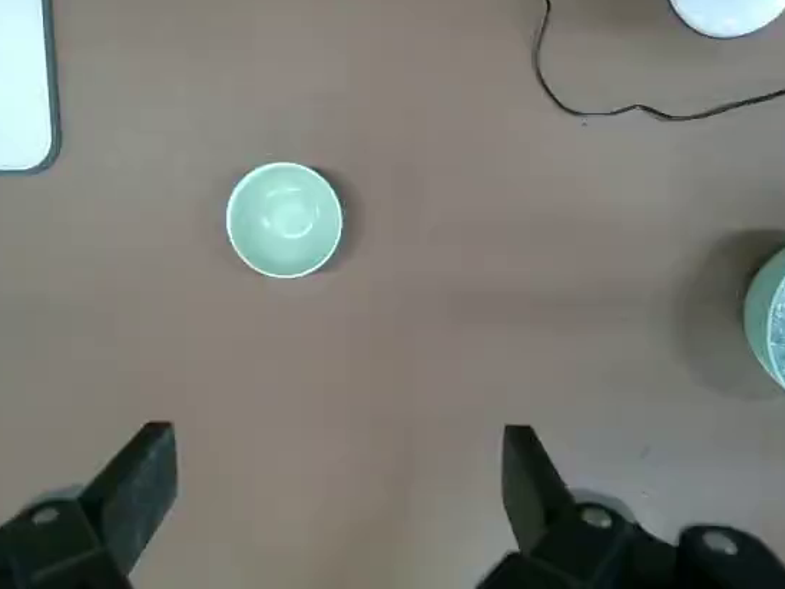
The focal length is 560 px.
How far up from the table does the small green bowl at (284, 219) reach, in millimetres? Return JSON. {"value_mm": 37}
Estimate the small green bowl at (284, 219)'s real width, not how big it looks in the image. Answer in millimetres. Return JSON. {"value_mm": 124}
